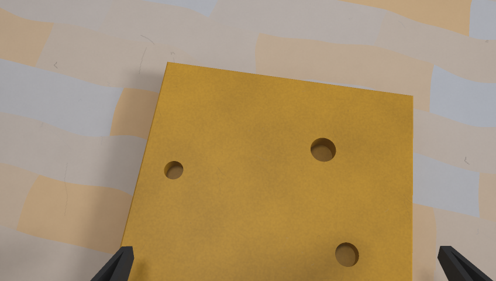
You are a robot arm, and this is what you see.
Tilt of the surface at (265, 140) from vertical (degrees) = 90
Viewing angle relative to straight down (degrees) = 22
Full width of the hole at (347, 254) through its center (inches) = 0.3
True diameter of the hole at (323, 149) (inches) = 0.3
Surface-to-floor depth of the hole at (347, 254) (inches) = 0.2
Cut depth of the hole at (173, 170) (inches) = 0.2
